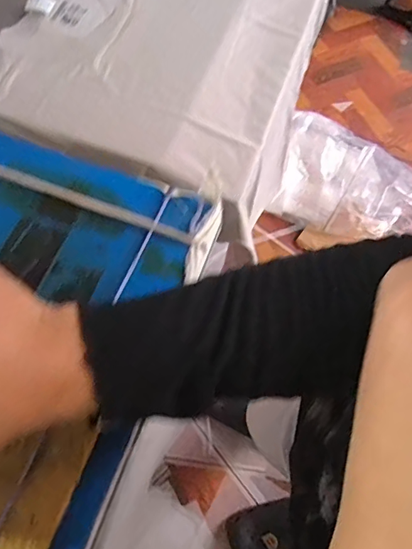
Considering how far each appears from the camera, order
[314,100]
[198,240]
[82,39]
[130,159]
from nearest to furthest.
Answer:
[198,240] < [130,159] < [82,39] < [314,100]

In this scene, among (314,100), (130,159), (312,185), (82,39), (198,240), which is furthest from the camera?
(314,100)

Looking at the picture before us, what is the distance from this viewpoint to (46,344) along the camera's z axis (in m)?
0.231

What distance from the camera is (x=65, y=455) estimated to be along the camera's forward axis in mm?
310

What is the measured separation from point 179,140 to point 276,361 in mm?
367

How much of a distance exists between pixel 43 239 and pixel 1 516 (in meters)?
0.190

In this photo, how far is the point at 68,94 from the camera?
1.873 ft

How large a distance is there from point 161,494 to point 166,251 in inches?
41.78

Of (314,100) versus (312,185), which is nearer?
(312,185)

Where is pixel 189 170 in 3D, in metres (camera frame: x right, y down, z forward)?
(-0.019, -0.121, 0.538)

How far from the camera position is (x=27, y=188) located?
1.267ft

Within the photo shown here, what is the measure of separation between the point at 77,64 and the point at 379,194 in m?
1.112

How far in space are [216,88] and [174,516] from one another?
1.084 metres

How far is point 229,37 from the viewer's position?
61.8cm

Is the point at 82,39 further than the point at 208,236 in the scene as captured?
Yes

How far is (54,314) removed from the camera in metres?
0.245

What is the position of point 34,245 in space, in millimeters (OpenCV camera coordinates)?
(-136, -24, 371)

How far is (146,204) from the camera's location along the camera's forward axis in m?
0.378

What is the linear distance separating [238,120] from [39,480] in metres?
0.448

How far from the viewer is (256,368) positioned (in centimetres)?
25.7

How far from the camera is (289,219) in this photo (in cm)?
151.1

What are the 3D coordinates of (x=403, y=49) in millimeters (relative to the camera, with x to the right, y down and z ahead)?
(828, -943, 1896)

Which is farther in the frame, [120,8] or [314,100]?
[314,100]
